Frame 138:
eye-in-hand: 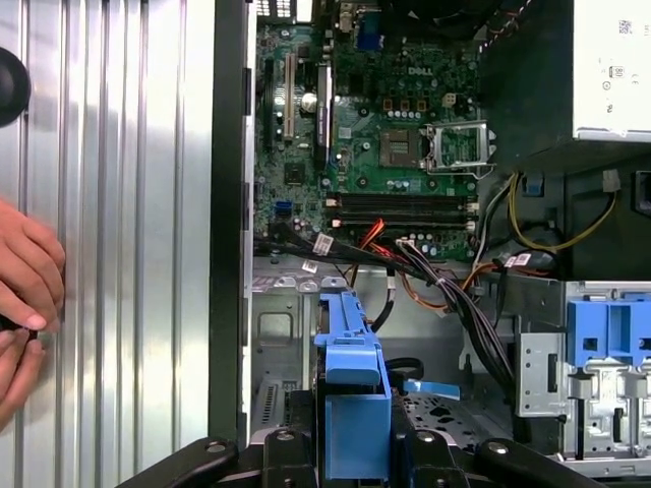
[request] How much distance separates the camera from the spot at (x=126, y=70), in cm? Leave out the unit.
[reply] 42.2
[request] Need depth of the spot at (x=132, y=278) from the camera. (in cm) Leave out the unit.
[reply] 42.1
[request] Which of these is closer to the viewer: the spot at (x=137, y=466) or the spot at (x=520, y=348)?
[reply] spot at (x=520, y=348)
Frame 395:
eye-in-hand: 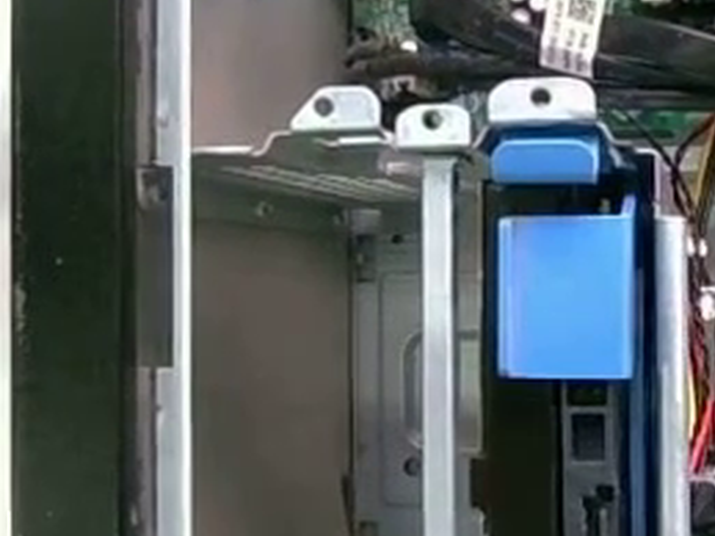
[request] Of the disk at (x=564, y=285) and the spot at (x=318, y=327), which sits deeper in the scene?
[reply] spot at (x=318, y=327)
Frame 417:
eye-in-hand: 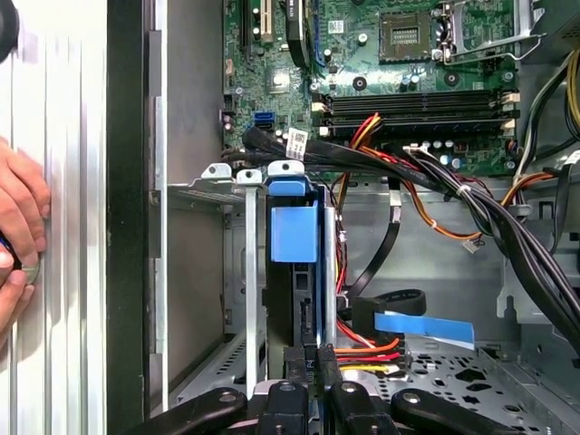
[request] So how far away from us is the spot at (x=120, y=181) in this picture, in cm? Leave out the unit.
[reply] 16.4
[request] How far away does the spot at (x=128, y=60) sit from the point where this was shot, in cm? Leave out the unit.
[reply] 16.5
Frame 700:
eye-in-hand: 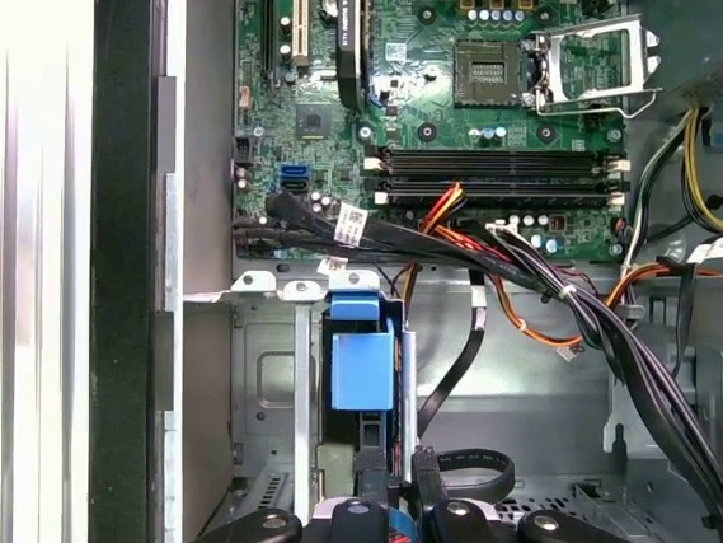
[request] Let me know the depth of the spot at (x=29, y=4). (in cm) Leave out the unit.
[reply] 33.4
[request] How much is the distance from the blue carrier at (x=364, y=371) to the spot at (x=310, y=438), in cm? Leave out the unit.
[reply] 3.1
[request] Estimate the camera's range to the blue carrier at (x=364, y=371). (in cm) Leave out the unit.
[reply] 17.2
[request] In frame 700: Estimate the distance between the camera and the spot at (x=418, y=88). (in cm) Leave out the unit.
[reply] 31.6
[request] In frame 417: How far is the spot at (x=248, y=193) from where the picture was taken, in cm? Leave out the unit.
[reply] 17.6
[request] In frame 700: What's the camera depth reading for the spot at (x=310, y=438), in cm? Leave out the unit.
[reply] 17.6
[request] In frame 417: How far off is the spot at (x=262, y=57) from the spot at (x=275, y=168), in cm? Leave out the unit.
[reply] 18.9
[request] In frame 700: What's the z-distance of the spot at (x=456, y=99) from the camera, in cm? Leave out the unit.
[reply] 31.4
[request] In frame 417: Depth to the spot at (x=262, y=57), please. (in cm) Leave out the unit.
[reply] 31.6
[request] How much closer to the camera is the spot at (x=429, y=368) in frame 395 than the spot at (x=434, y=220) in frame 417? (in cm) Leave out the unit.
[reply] 12.6
